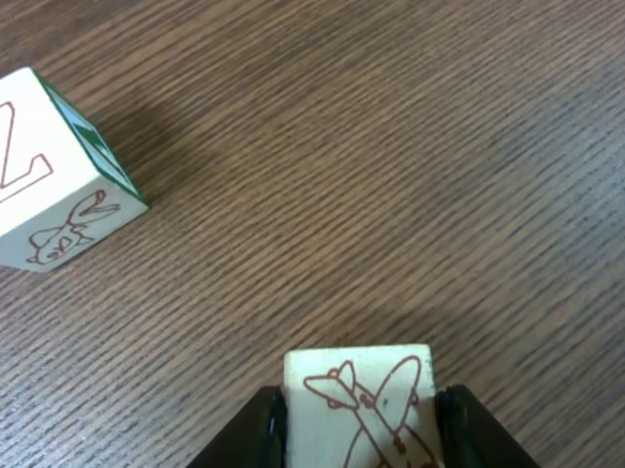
Measured from the camera, the spot at 76,417 is 122 millimetres away.
The spot at 347,220 appears at a camera distance of 130 millimetres.
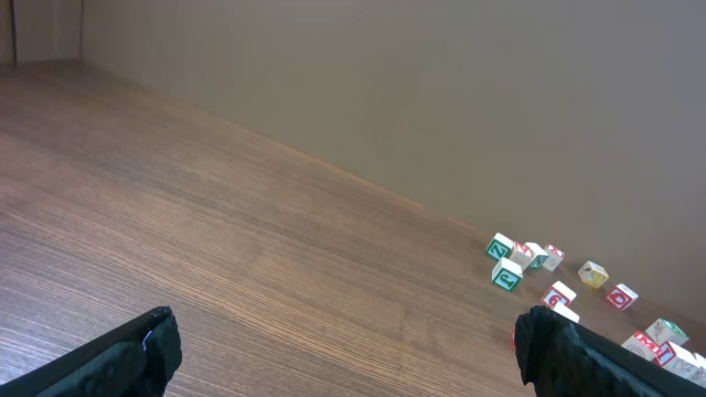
Measured from the camera, the spot at 687,315 is 662 millimetres away.
The spot at 553,132 appears at a camera distance of 560 millimetres.
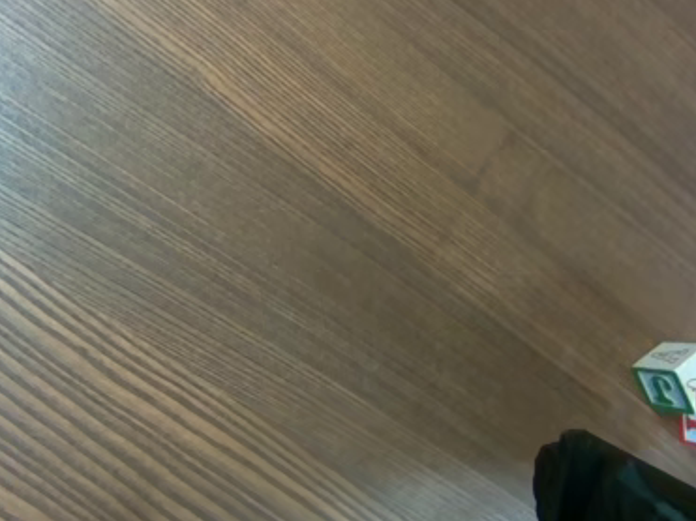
Measured from the camera, the spot at 17,315 is 256 millimetres away.
The spot at 55,184 appears at a camera distance of 267 millimetres.
